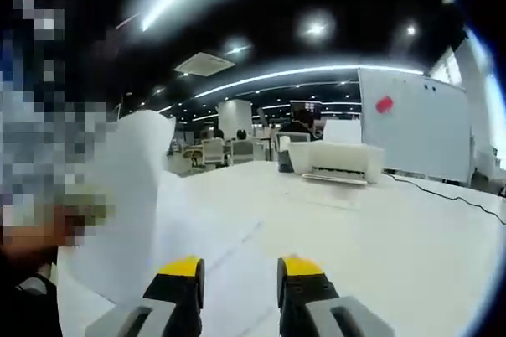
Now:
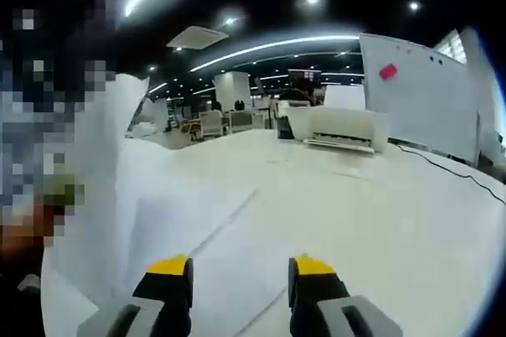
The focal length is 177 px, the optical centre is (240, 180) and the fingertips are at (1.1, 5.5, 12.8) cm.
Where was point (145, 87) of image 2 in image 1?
[172, 125]
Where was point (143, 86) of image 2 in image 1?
[172, 125]
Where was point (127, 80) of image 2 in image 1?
[156, 118]
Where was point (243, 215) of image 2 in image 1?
[248, 244]
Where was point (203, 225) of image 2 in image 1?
[213, 250]
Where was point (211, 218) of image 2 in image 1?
[220, 245]
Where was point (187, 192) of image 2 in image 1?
[197, 219]
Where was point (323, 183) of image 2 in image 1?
[319, 214]
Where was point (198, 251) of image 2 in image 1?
[210, 271]
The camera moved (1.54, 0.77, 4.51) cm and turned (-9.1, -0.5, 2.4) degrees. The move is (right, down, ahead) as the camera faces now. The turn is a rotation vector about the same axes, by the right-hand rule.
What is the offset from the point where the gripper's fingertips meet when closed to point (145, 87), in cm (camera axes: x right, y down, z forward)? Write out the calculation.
In image 1: (172, 125)
Lens distortion: too large to triangulate
Depth by eye: about 18.6 cm
Right of the camera: about -12.6 cm
Down from the camera: about -12.3 cm
Offset = (right, down, depth) - fingertips = (-12.6, -12.3, 18.6) - (1.1, 5.5, 12.8) = (-13.7, -17.8, 5.8) cm
Would closing now pinch that exact spot? no
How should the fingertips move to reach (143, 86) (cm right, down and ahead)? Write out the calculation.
In image 1: (172, 125)
Lens distortion: too large to triangulate
Depth by eye: about 18.5 cm
Right of the camera: about -12.8 cm
Down from the camera: about -12.5 cm
Offset = (right, down, depth) - fingertips = (-12.8, -12.5, 18.5) - (1.1, 5.5, 12.8) = (-13.9, -18.0, 5.7) cm
Would closing now pinch that exact spot? no
